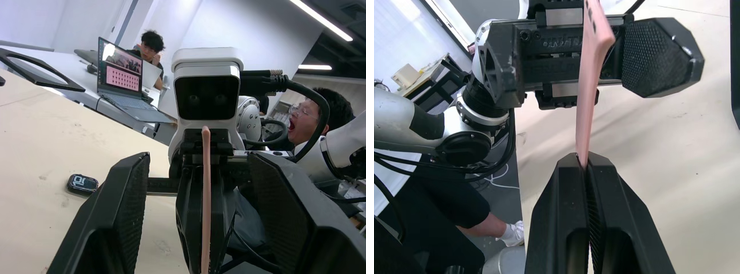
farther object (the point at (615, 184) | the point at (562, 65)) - the point at (562, 65)
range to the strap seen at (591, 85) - 6.3 centimeters
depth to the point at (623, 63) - 10.4 centimeters
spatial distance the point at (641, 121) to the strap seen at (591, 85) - 24.3 centimeters
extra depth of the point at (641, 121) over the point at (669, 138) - 3.9 centimeters
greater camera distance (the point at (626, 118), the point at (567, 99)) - the point at (626, 118)
